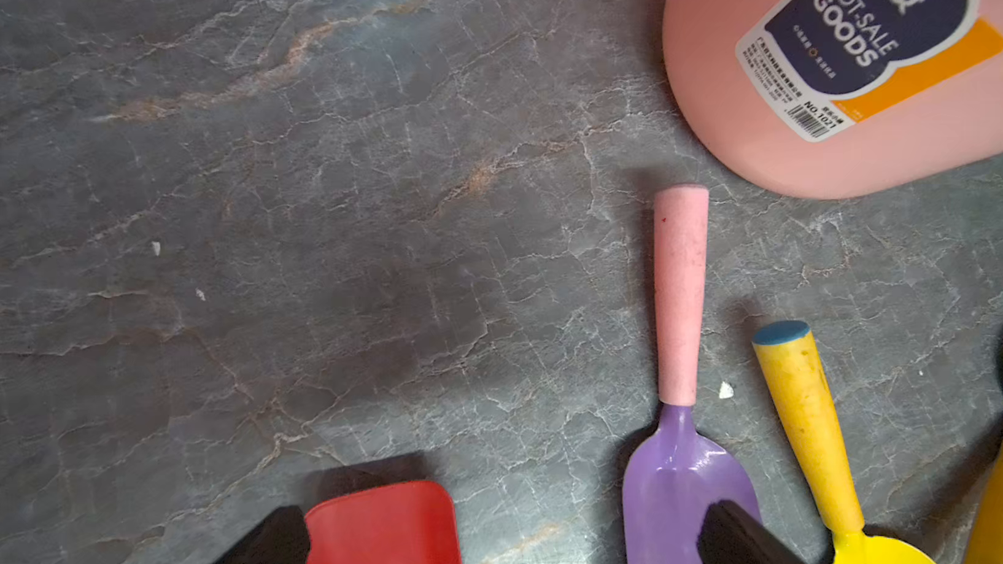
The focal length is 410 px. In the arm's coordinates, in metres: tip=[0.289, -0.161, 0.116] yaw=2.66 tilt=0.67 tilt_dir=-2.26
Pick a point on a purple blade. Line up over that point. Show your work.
Purple blade: at (682, 472)
Spot straight below the gripper: (470, 443)
Error right in the picture ≈ 0.105 m
Error up in the picture ≈ -0.016 m
Picture right, in the arm's axes = (cos(yaw), sin(yaw)) = (cos(2.66), sin(2.66)) = (-0.886, 0.463)
Picture up, in the arm's axes = (-sin(yaw), cos(yaw)) = (-0.463, -0.886)
Move = error right × picture right + error up × picture up = 0.105 × (-0.886, 0.463) + (-0.016) × (-0.463, -0.886) = (-0.086, 0.063) m
Target = tip + move = (0.289, -0.161) + (-0.086, 0.063) = (0.203, -0.098) m
Length of the move = √((-0.086)² + 0.063²) = 0.107 m
Already lined up (within 0.02 m)? 0.107 ≥ 0.02, so no
